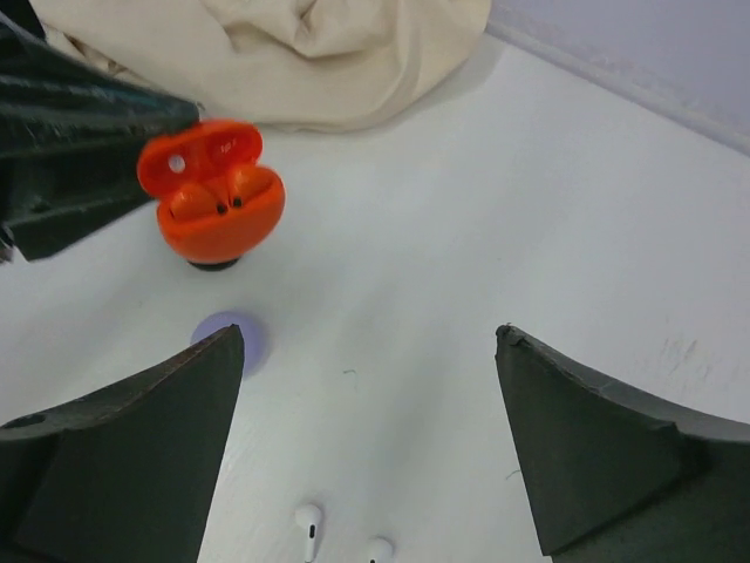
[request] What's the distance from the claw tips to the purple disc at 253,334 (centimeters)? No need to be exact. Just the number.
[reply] 20
